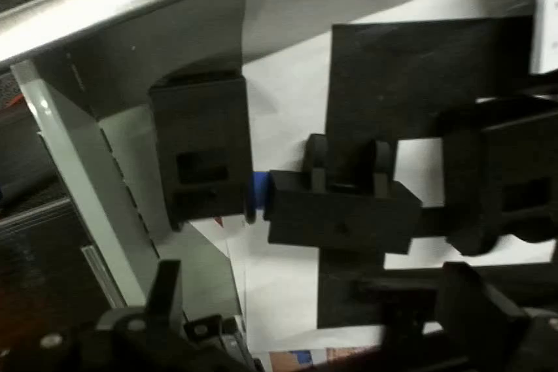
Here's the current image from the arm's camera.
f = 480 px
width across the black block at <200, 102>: 1.7 inches
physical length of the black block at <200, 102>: 2.7 inches
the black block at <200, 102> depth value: 8.5 inches
